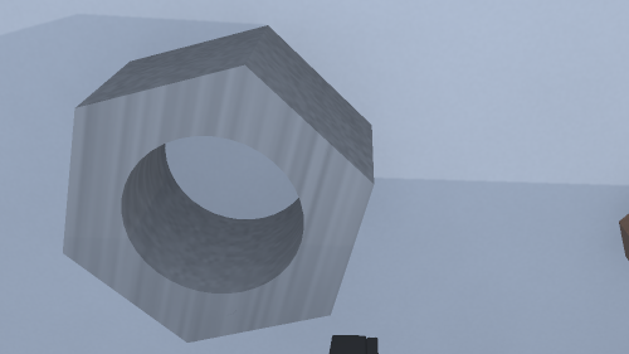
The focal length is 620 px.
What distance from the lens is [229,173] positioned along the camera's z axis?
0.103 m

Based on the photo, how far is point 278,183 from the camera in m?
0.103

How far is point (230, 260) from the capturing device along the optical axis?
0.096 meters

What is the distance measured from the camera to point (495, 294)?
11.1cm

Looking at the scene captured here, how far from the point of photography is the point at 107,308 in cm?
11.8

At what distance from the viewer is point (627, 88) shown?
92 millimetres

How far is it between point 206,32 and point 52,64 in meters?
0.025

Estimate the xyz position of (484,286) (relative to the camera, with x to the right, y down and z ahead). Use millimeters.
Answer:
(31, 20, 110)

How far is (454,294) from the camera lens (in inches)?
4.39

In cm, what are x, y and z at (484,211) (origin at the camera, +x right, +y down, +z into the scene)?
(2.9, 0.6, 10.3)

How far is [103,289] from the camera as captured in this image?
0.381 ft

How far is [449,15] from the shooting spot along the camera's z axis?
0.089 m

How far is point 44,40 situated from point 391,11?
53 mm

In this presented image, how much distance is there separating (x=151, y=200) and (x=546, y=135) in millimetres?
62

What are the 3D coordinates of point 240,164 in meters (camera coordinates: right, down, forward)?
(-0.012, -0.002, 0.102)
